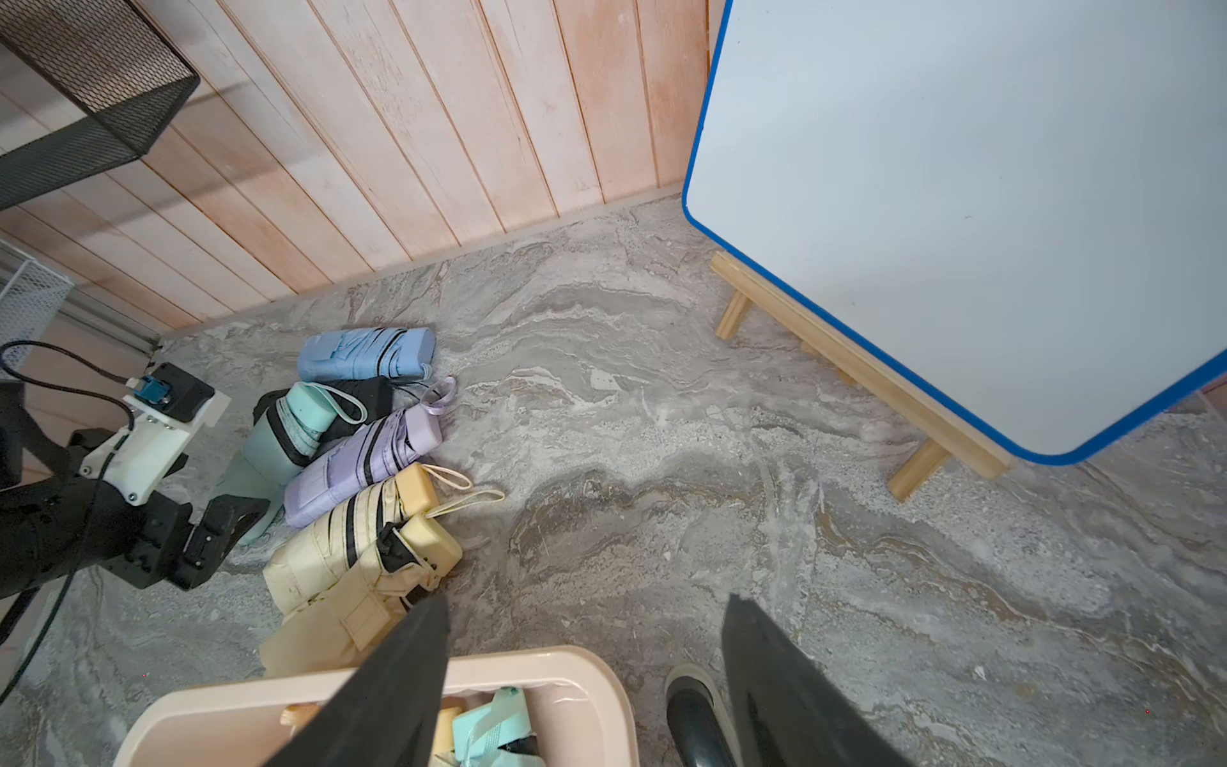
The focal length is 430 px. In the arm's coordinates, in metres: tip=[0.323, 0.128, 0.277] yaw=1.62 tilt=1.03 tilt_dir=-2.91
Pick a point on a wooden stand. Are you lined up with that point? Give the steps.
Wooden stand: at (956, 440)
Where the gripper would land if it went straight down: (694, 643)
Gap right in the image ≈ 0.169 m
Gap up in the image ≈ 0.095 m
Image right, in the arm's axes = (cos(yaw), sin(yaw)) = (cos(1.62), sin(1.62)) = (-0.049, 0.999)
Image up, in the arm's axes = (-sin(yaw), cos(yaw)) = (-0.999, -0.049)
Move = gap right × image right + gap up × image up = 0.169 × (-0.049, 0.999) + 0.095 × (-0.999, -0.049) = (-0.103, 0.164) m
Target = tip + move = (0.323, 0.128) + (-0.103, 0.164) = (0.220, 0.292) m
Length of the move = √((-0.103)² + 0.164²) = 0.194 m
Lined up (within 0.02 m)? 0.194 ≥ 0.02, so no
